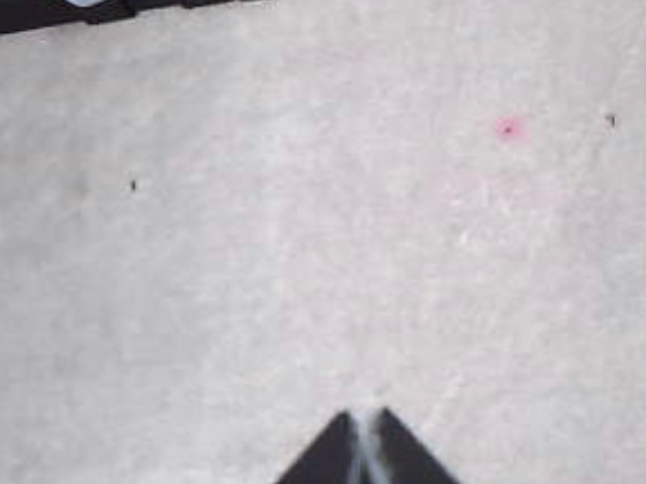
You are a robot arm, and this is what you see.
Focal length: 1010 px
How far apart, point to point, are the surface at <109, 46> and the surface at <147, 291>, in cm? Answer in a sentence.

The actual distance between the surface at <109, 46> and the surface at <147, 291> is close to 11.5 centimetres.

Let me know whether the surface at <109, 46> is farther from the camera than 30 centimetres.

Yes.

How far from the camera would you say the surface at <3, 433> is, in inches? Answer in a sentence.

From the viewpoint of this photo, the surface at <3, 433> is 16.4 inches away.

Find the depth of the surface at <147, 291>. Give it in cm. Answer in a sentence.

From the lens, the surface at <147, 291> is about 41.0 centimetres away.

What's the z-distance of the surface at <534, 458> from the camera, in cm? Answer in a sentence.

The distance between the lens and the surface at <534, 458> is 33.8 centimetres.

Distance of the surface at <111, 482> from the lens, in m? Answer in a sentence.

The surface at <111, 482> sits 0.393 metres from the camera.

